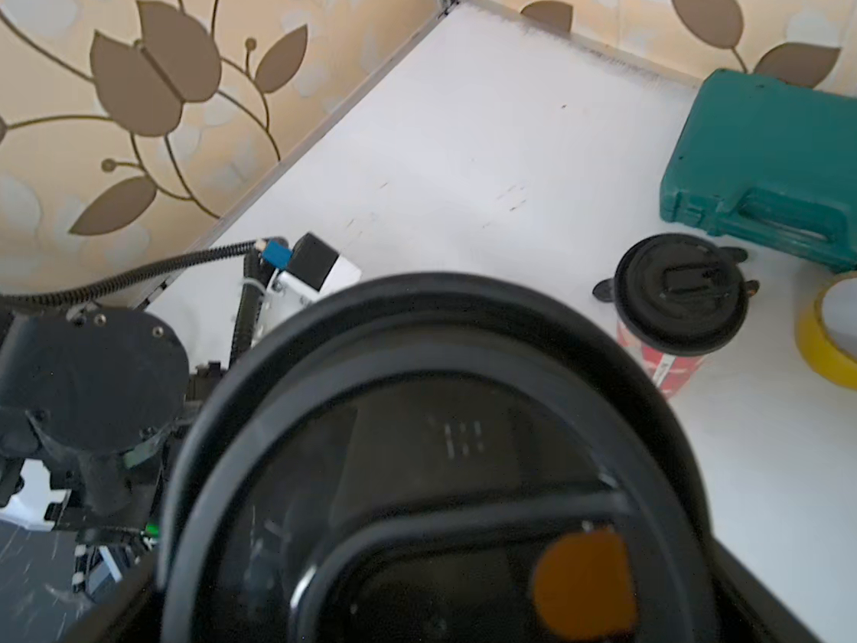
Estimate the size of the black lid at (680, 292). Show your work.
Real size: about 7.9 cm
Opposite edges: (653, 347), (706, 241)
Size in pixels = sqrt((706 - 653)^2 + (347 - 241)^2) = 119 px
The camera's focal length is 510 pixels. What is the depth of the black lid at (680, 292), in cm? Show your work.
Depth = focal length * real size / size in pixels = 510 * 7.9 / 119 = 33.9 cm
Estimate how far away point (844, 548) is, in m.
0.409
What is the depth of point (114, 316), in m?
0.229
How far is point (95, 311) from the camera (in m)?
0.226
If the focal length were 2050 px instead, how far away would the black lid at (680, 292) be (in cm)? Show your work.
Depth = focal length * real size / size in pixels = 2050 * 7.9 / 119 = 136.1 cm
